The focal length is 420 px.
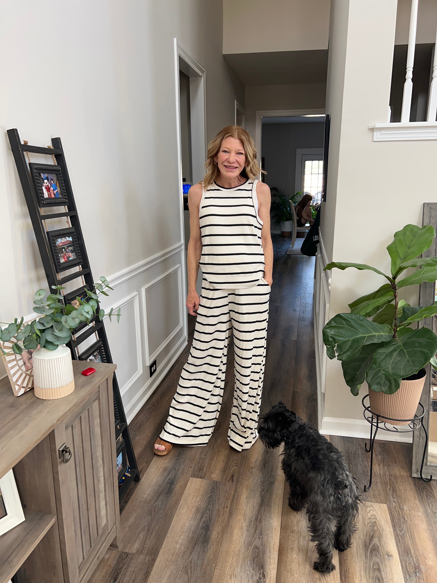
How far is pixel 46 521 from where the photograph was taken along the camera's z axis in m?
1.14

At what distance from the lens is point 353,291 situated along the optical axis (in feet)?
6.93

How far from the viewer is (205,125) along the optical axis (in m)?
3.97

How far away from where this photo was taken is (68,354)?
4.03ft

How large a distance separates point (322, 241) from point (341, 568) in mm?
2539

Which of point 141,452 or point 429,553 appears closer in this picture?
point 429,553

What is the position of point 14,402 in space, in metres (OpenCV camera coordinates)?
(-0.57, 0.31, 1.19)

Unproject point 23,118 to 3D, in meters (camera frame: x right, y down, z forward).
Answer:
(-0.66, -0.58, 1.44)

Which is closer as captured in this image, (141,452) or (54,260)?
(54,260)

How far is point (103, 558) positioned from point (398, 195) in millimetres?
1945

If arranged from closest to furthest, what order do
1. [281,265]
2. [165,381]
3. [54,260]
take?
[54,260]
[165,381]
[281,265]

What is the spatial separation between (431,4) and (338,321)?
395cm

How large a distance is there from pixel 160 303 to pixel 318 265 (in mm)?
1795

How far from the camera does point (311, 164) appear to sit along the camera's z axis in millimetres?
10055

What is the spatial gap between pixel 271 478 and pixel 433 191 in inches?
59.4

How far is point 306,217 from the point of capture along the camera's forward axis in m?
8.20

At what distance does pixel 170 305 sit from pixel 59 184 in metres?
1.60

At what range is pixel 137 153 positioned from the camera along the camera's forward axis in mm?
2365

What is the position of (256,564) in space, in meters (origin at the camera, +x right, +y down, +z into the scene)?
(0.13, 0.97, 1.51)

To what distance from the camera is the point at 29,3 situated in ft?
4.69

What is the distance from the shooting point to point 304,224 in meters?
8.93

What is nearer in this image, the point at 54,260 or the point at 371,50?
the point at 54,260

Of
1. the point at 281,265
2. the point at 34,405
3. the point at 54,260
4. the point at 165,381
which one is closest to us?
the point at 34,405
